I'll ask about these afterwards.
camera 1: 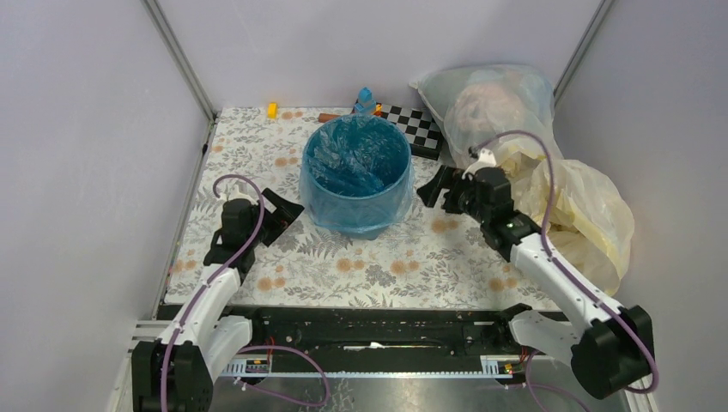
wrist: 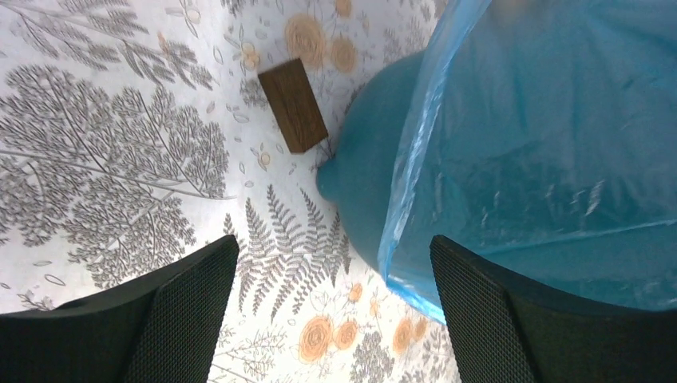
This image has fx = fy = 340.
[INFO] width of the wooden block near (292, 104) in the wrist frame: 3.1 cm
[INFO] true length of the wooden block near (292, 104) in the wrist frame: 5.9 cm
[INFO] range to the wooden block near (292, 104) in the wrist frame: 23.1 cm
